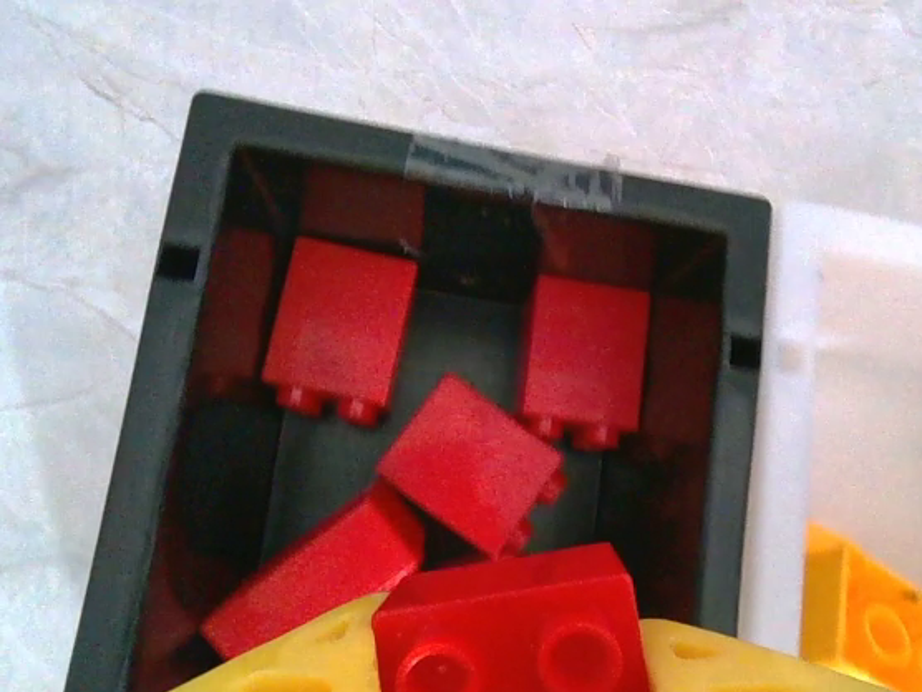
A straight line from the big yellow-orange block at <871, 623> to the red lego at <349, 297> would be 15 cm long.
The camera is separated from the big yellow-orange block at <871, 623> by 15 cm.
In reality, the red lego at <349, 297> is 3 cm wide.
